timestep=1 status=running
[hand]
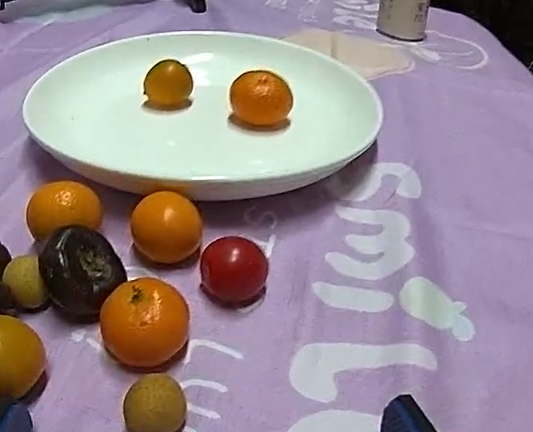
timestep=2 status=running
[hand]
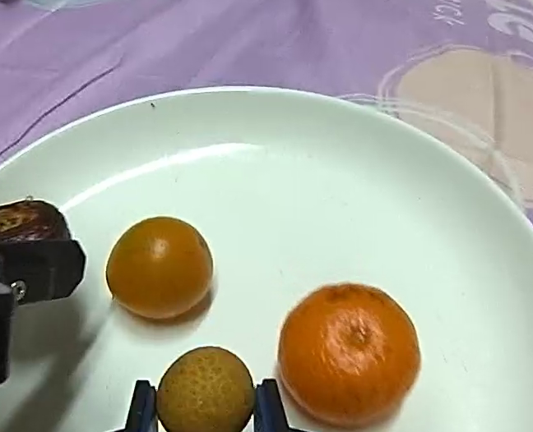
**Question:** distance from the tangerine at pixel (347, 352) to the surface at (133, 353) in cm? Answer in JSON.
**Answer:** {"estimate_cm": 8.0}

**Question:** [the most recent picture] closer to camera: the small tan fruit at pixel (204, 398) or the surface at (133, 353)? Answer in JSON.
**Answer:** {"estimate": "small tan fruit at pixel (204, 398)"}

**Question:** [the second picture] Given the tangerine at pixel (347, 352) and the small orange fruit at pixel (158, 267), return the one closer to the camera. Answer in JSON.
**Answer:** {"estimate": "tangerine"}

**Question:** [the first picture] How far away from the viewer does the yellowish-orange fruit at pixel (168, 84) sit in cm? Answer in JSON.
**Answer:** {"estimate_cm": 36.5}

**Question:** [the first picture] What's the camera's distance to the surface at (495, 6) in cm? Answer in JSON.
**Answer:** {"estimate_cm": 114.0}

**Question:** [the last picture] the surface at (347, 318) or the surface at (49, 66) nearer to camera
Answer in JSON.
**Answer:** {"estimate": "surface at (347, 318)"}

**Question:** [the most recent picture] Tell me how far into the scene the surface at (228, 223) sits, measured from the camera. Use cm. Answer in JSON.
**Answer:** {"estimate_cm": 21.6}

